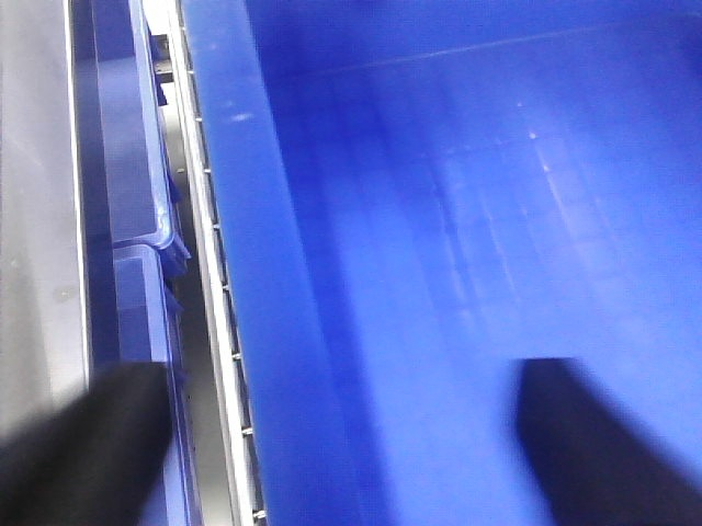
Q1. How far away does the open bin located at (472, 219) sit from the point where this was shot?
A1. Approximately 11.7 inches.

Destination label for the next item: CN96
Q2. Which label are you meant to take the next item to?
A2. CN96

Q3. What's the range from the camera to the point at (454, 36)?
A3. Approximately 13.0 inches.

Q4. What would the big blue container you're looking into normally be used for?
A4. Holding or storing items

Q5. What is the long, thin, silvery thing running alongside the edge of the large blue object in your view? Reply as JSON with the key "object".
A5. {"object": "metal rail"}

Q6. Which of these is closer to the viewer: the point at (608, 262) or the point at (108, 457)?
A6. The point at (108, 457).

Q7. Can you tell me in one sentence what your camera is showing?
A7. I'm looking down into a large, seemingly empty blue plastic bin, with a metal rail and more blue containers to its left and blurry dark shapes, probably my gripper's fingers, at the bottom.

